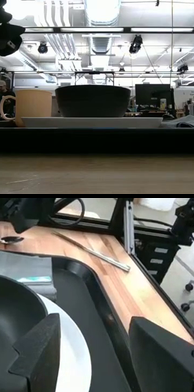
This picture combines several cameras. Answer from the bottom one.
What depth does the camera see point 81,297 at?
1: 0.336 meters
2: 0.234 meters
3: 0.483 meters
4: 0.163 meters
3
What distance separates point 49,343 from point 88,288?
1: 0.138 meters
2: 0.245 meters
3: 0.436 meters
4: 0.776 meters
3
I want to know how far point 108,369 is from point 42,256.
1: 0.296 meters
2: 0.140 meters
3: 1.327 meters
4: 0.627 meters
1
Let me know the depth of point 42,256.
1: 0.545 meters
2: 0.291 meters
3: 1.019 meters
1
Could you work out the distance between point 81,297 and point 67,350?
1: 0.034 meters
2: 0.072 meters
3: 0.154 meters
3
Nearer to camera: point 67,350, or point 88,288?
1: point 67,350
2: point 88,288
1
